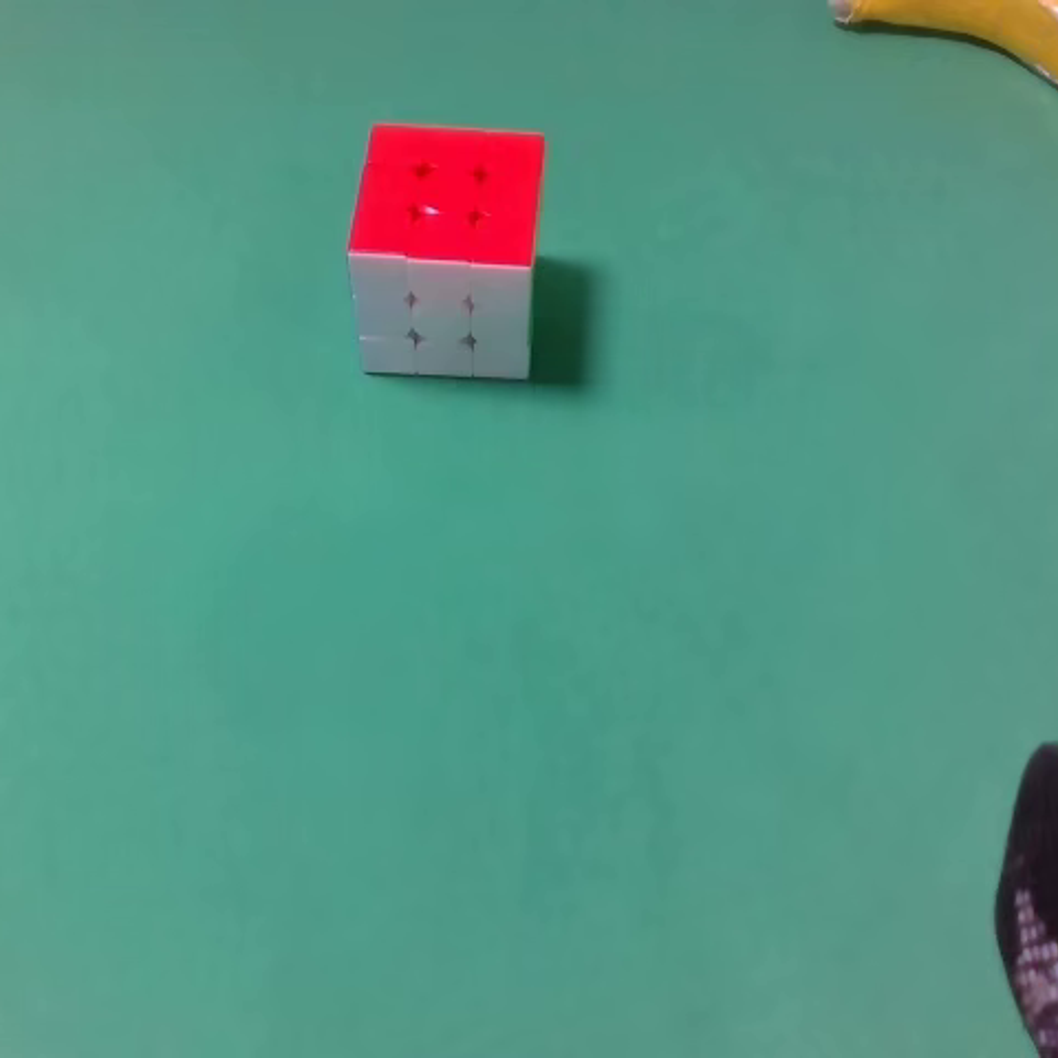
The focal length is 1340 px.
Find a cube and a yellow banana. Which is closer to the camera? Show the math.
Cube: at (450, 197), depth ≈ 40.7 cm
Yellow banana: at (1056, 38), depth ≈ 49.5 cm
Comparison: 40.7 < 49.5
Closer to the camera: cube
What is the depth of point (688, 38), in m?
0.53
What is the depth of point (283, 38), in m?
0.54
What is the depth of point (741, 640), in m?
0.39
